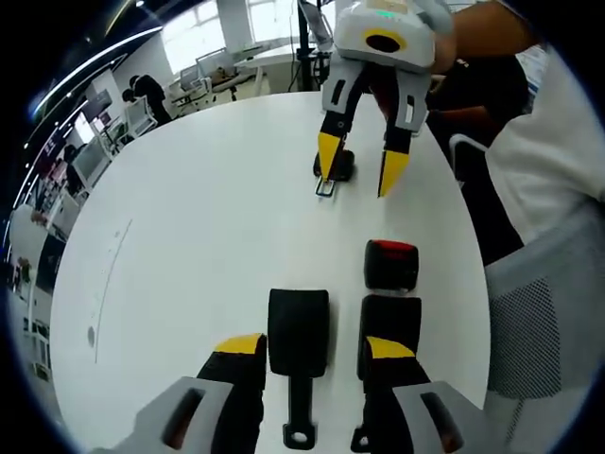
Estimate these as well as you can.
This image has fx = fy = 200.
Operator: depth of pixel x=480, y=276
Use inches. No need to be exact. Digits only.
Robot: 7
Operator: Please estimate how far pixel x=327, y=296 lies from pixel x=191, y=130. Use inches. No need to be exact. Digits only.
Robot: 19
Operator: Quick one: depth of pixel x=327, y=296 (inches)? No need to be exact. Digits only.
Robot: 6
Operator: dist pixel x=327, y=242 to pixel x=480, y=276 (inches)? No need to be exact. Digits only.
Robot: 8
